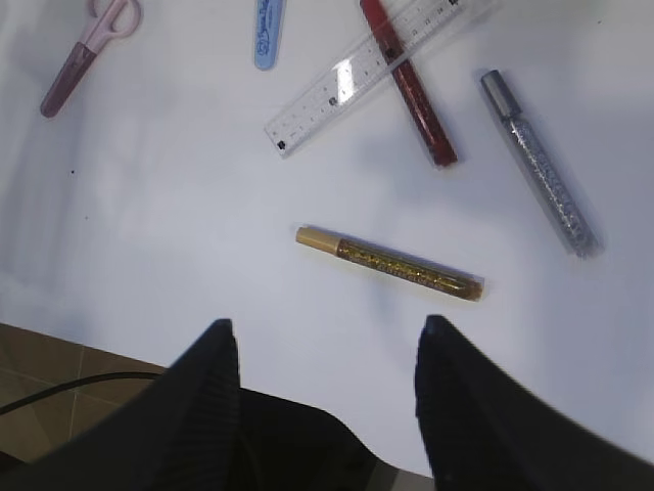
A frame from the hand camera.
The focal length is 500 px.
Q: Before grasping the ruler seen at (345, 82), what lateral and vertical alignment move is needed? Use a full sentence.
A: In the plane at right angles to the fingers, the tool must move to align with the ruler seen at (345, 82) by 0.020m to the right and 0.020m up.
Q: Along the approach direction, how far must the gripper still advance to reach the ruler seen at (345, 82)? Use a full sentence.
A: Measured along the approach axis, the fingertips are short of the ruler seen at (345, 82) by 0.260m.
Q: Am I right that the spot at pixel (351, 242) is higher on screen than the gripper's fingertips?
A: Yes.
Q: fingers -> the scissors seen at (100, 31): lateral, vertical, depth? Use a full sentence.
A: In the end effector's own frame, reaching the scissors seen at (100, 31) takes a move of 0.176m to the left, 0.047m up and 0.346m forward.
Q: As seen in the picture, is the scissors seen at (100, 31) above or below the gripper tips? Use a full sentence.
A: In the picture, the scissors seen at (100, 31) is above the gripper tips.
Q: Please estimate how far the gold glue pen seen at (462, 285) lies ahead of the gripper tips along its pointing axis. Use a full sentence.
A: For the fingertips to be even with the gold glue pen seen at (462, 285), the arm must advance 0.174m.
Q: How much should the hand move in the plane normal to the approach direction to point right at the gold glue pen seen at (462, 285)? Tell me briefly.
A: Go 0.091m to the right and 0.094m down.
